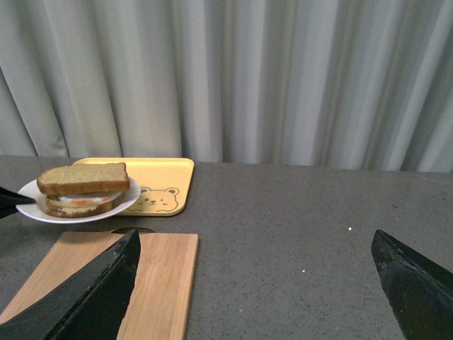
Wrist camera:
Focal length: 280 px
- Does aligning the hand with the cutting board at (156, 315) involve moving right?
- No
- Along the direction of approach, how far does the cutting board at (156, 315) lie ahead of the tips?
- 13.9cm
